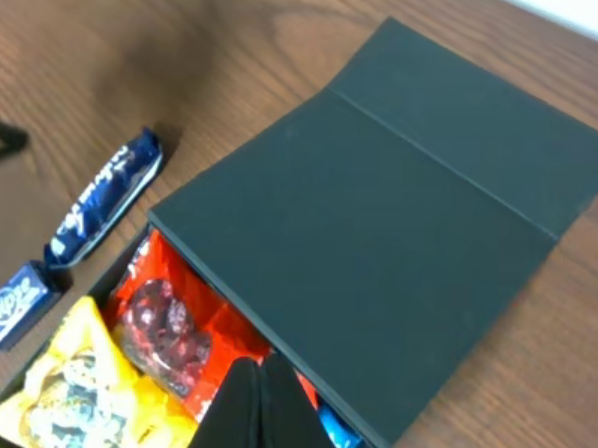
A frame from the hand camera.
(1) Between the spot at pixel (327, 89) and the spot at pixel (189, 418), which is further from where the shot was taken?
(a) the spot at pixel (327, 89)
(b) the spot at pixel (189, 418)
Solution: (a) the spot at pixel (327, 89)
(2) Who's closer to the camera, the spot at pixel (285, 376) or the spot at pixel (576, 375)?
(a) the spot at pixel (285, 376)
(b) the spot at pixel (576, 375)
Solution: (a) the spot at pixel (285, 376)
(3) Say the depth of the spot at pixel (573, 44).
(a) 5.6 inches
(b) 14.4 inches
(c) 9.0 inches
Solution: (b) 14.4 inches
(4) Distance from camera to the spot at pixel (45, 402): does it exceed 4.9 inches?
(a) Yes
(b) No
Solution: (a) Yes
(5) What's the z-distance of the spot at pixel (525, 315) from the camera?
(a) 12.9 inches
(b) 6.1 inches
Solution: (a) 12.9 inches
